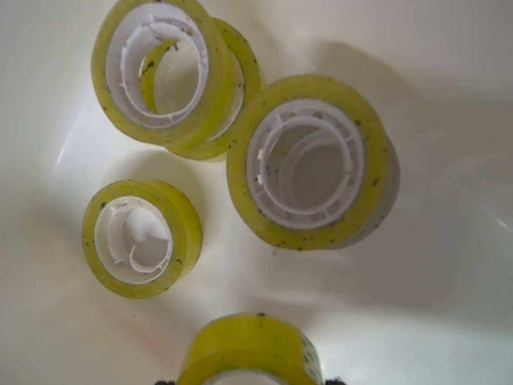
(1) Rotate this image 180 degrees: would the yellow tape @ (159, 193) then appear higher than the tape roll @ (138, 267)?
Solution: no
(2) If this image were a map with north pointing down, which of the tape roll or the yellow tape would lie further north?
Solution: the tape roll
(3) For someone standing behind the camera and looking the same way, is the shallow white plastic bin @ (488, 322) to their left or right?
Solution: right
